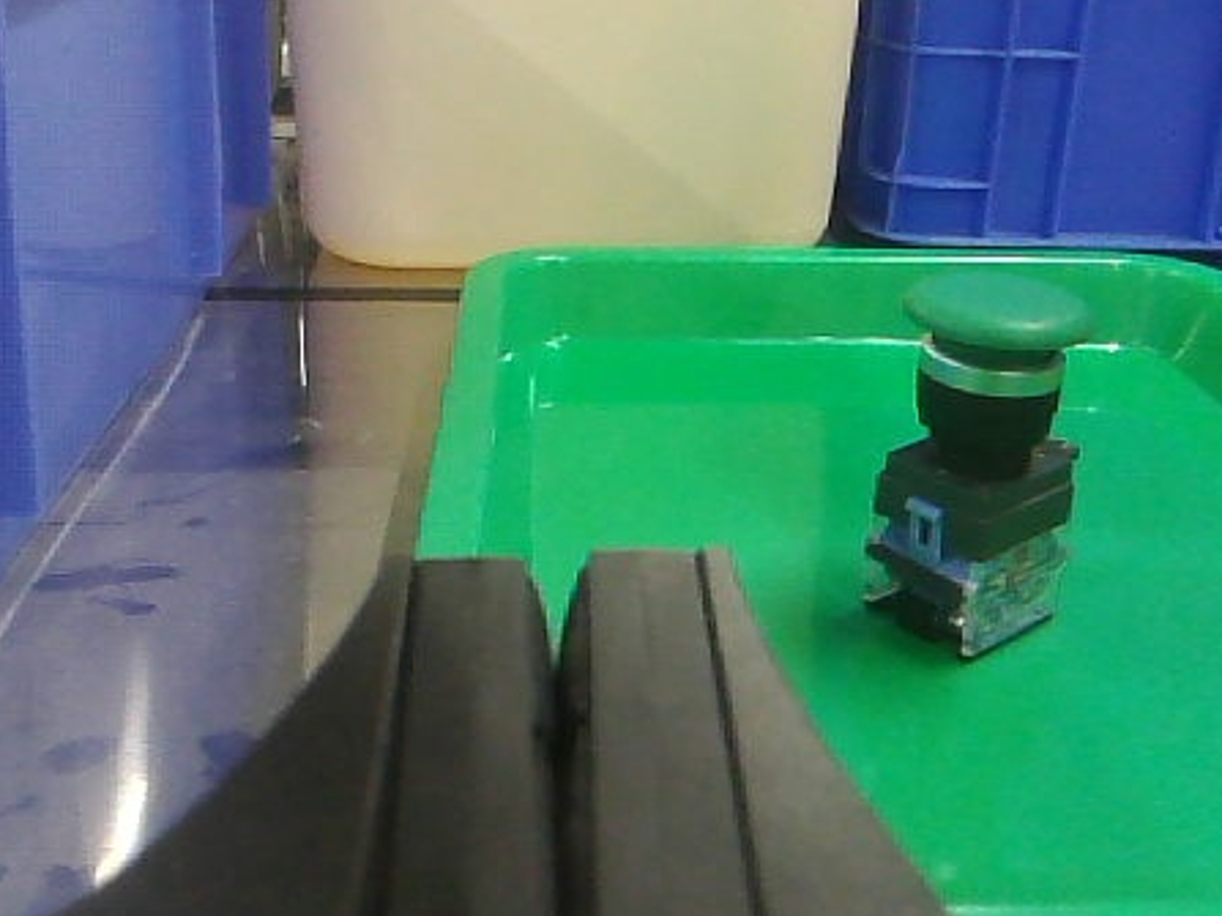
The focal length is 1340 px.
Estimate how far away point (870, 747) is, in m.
0.26
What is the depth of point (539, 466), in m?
0.38
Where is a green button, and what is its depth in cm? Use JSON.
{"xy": [988, 310], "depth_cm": 27.3}
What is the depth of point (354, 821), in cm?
7.6
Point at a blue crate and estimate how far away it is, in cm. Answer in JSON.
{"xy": [1127, 47], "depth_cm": 54.5}
